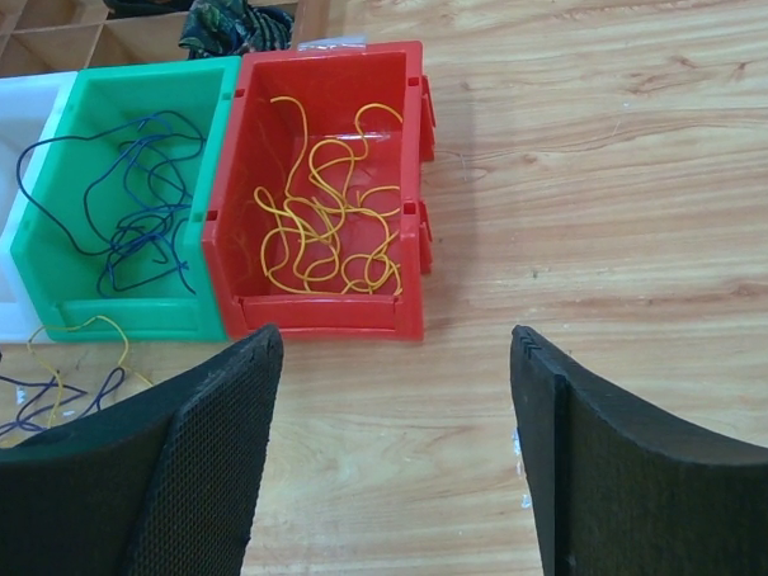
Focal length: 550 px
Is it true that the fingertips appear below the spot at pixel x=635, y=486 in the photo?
No.
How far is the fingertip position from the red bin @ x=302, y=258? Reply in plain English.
Straight-line range from the fingertips to the red bin: 23.8 centimeters.
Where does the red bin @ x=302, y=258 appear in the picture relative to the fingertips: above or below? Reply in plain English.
The red bin @ x=302, y=258 appears above the fingertips in the picture.
